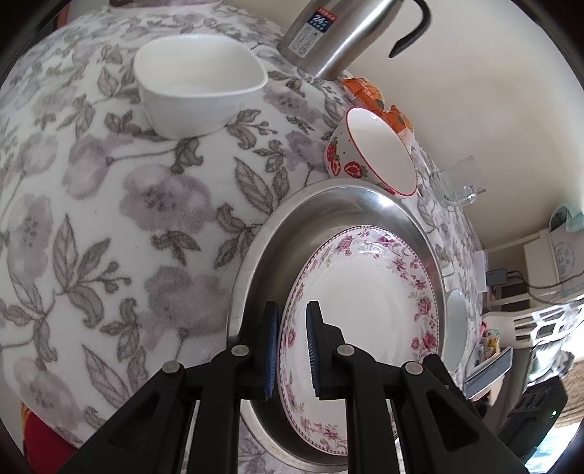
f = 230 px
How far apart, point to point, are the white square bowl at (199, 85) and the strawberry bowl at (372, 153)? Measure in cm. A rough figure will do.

Roughly 23cm in a straight line.

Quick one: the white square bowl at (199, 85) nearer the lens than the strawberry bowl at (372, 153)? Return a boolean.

True

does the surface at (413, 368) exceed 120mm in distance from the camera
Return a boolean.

False

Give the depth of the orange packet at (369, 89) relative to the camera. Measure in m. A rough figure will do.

Around 0.29m.

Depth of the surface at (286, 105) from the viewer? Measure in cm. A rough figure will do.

It's 23cm away.

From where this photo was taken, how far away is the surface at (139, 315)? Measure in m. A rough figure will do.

That's 0.12m.

